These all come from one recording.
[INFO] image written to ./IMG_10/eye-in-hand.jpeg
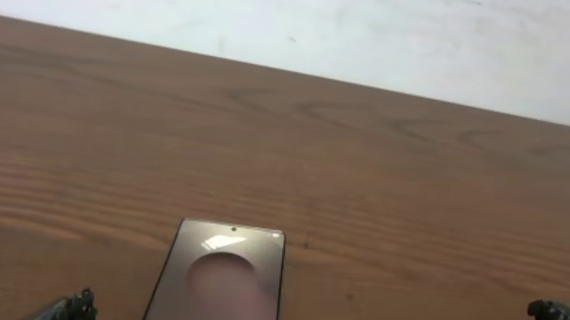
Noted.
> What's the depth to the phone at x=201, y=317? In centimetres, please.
The phone at x=201, y=317 sits about 27 cm away.
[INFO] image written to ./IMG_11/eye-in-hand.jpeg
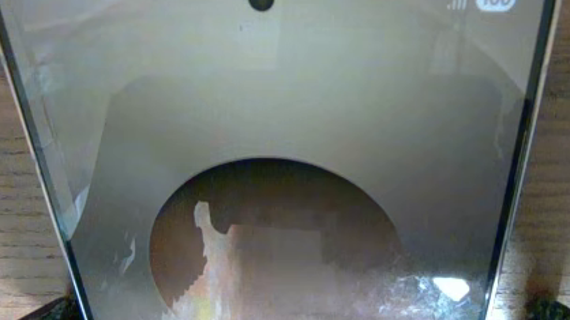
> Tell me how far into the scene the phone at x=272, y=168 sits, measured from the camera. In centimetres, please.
Estimated at 8 cm.
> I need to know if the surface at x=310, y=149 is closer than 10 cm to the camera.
yes
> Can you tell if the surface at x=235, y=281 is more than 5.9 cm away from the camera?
yes
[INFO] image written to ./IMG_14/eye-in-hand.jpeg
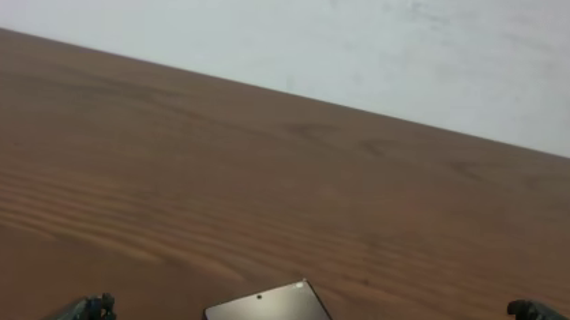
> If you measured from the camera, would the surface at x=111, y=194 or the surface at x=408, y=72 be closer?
The surface at x=111, y=194, it seems.
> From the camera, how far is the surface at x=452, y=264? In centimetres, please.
37 cm, roughly.
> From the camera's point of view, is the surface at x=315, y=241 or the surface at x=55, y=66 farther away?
The surface at x=55, y=66 lies farther out.
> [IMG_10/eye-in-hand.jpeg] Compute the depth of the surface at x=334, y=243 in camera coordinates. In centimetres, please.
Depth: 34 cm.
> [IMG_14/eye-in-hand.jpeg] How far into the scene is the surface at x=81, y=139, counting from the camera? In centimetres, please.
That's 44 cm.
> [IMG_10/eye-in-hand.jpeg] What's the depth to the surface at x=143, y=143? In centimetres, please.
Roughly 41 cm from the viewpoint.
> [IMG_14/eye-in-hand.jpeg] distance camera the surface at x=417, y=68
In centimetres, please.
About 58 cm from the camera.
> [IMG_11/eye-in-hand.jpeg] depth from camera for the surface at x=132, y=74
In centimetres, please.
I'd estimate 7 cm.
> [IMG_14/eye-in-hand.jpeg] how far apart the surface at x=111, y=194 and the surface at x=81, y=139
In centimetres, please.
Somewhere around 9 cm.
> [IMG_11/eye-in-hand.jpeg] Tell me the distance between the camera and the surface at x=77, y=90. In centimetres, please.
I'd say 7 cm.
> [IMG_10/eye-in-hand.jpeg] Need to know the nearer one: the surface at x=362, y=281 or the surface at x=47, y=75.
The surface at x=362, y=281 is closer to the camera.
